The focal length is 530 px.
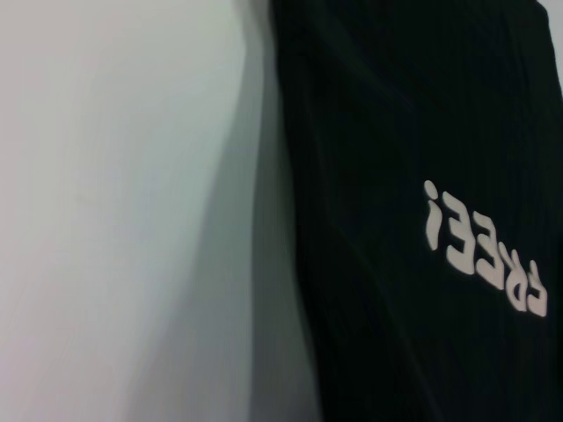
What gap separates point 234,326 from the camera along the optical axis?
19.7cm

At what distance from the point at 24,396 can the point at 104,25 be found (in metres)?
0.129

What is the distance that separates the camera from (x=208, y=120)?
22.1 centimetres

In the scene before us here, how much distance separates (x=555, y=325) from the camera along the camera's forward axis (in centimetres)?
42.1

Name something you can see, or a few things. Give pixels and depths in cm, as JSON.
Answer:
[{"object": "shirt", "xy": [423, 114], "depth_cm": 37.1}]

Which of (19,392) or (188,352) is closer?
(19,392)

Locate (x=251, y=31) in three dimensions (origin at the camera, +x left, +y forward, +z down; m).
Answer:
(0.012, 0.260, -0.089)

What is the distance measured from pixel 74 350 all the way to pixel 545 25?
74.5 centimetres

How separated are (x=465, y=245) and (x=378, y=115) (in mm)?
107

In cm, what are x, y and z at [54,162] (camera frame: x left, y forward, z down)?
(6.8, 16.7, -1.6)

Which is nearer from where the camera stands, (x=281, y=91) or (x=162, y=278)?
(x=162, y=278)

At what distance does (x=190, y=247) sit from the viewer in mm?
194

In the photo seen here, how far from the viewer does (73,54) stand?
0.183 metres

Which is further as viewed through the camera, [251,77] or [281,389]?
[251,77]

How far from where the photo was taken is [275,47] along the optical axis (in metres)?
0.273

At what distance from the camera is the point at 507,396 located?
0.326 meters

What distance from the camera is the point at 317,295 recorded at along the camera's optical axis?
0.749 feet

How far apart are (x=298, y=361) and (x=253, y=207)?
65 mm
